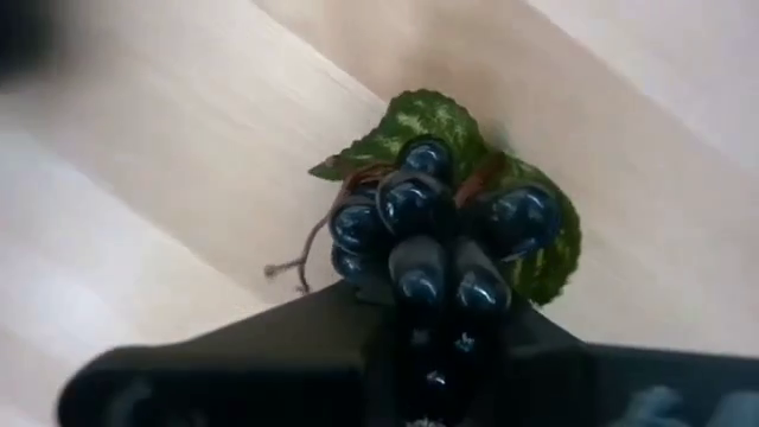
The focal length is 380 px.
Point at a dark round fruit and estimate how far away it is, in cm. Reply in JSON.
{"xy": [415, 199], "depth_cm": 8.3}
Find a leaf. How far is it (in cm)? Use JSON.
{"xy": [422, 113], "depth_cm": 11.3}
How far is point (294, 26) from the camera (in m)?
0.121
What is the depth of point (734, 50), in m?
0.105
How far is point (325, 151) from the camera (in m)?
0.131
